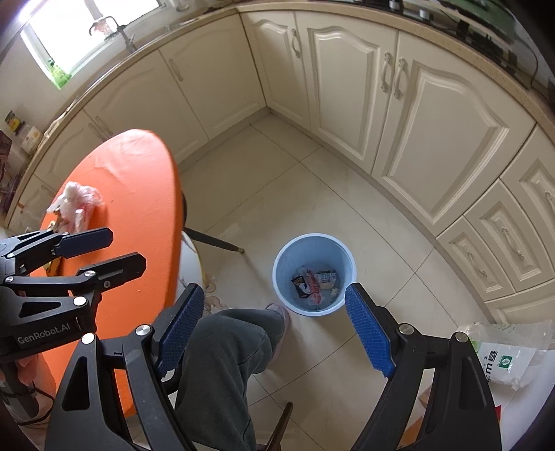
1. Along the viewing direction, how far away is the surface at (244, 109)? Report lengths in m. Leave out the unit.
1.172
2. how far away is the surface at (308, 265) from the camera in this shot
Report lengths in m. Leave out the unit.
0.827
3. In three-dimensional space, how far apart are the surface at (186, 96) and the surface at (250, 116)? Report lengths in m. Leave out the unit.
0.467
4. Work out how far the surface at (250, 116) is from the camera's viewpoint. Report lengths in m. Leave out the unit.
1.242
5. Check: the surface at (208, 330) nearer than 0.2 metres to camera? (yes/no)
no
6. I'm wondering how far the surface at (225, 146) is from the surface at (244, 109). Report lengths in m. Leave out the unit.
0.271
